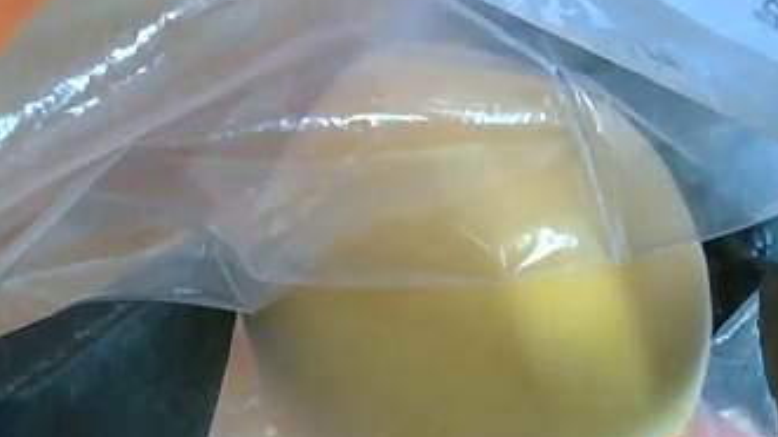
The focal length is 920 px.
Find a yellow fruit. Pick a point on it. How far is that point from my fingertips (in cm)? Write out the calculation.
Where the fingertips would meet: at (494, 273), depth ≈ 14.9 cm
Yellow fruit: at (487, 344), depth ≈ 12.9 cm
Forward = object depth − fingertip depth = 12.9 − 14.9 = -2.0 cm
Right of the fingertips ≈ -0.1 cm
Down from the fingertips ≈ 0.8 cm
Distance = √(forward² + right² + down²) = √((-2.0)² + (-0.1)² + 0.8²) = 2.2 cm
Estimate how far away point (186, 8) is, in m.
0.176
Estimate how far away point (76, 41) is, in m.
0.165
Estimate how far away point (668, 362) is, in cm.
13.9
